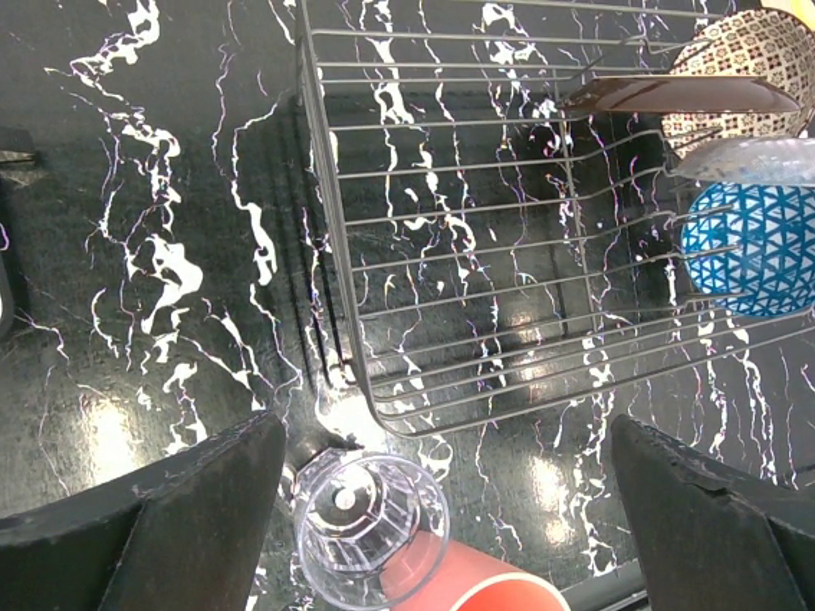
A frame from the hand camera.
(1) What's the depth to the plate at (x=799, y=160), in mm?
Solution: 252 mm
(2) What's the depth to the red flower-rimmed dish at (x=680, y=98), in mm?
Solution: 333 mm
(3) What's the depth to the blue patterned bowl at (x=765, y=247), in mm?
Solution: 466 mm
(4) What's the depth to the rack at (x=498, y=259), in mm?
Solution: 430 mm
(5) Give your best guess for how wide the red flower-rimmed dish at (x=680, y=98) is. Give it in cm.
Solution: 2.0 cm
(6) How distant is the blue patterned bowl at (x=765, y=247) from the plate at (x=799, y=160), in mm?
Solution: 237 mm
